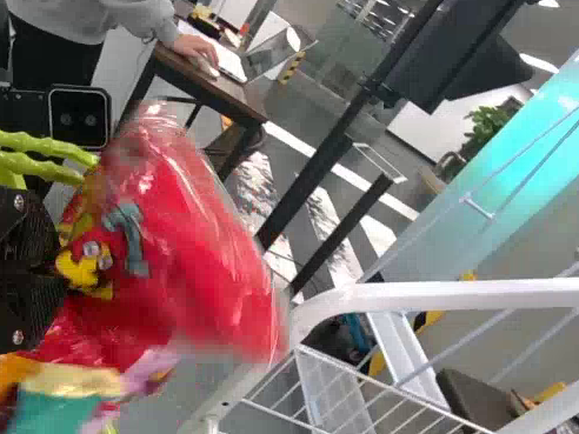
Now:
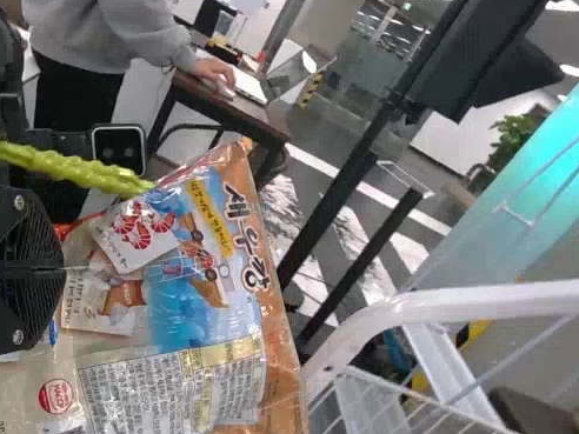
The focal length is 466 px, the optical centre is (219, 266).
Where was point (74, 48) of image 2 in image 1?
[53, 13]
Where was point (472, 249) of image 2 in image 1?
[436, 237]
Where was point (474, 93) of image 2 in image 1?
[450, 85]
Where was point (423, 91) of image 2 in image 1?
[399, 80]
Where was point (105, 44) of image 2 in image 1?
[84, 8]
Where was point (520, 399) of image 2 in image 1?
[465, 381]
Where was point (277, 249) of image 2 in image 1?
[249, 226]
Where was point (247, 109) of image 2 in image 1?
[226, 88]
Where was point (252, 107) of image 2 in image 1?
[231, 86]
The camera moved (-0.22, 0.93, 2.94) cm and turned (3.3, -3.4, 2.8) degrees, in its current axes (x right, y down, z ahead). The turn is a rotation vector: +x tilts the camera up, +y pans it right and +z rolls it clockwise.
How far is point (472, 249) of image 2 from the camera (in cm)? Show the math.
Match in image 1: (436, 237)
Lens distortion: small
Without the rotation = (436, 237) rotated by (-3.3, 3.4, -2.8) degrees = (469, 252)
Parallax in x = 469 - 472 = -3 px, too small to triangulate
Depth by eye: about 204.9 cm
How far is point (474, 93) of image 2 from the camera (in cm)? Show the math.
Match in image 1: (450, 85)
Lens distortion: small
Without the rotation = (450, 85) rotated by (-3.3, 3.4, -2.8) degrees = (471, 98)
Parallax in y = 98 - 93 = 5 px, too small to triangulate
Depth by eye: about 158.1 cm
